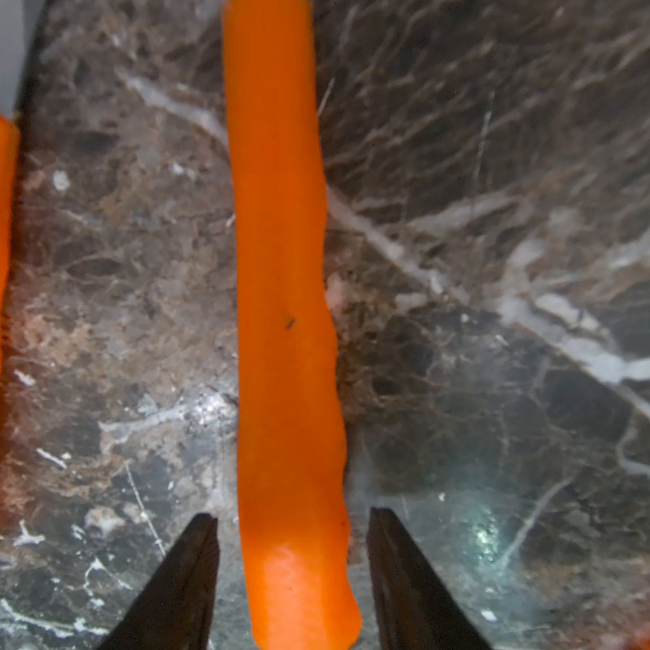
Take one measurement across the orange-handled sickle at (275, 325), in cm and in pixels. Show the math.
Actual size ≈ 2.0 cm
Edge pixels: (238, 328), (331, 321)
Size in pixels = √((331 − 238)² + (328 − 321)²) = 93 px
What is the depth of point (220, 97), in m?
0.075
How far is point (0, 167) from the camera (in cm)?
7.8
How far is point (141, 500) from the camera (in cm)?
11.9
